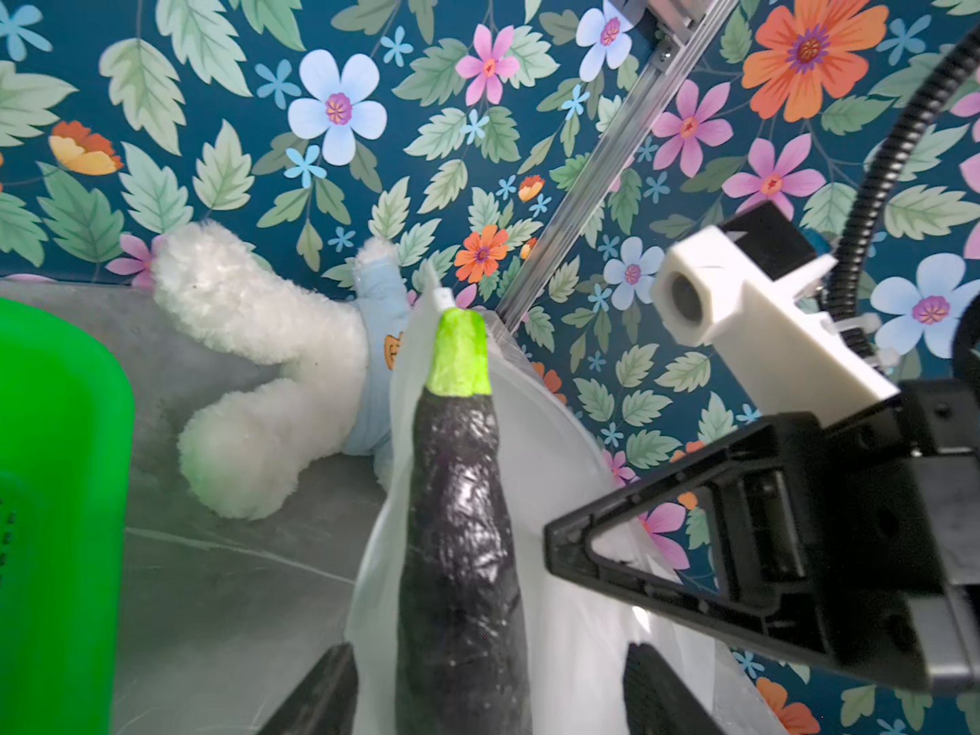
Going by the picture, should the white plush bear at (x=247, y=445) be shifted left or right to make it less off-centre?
right
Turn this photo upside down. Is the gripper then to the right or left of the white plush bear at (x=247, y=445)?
left
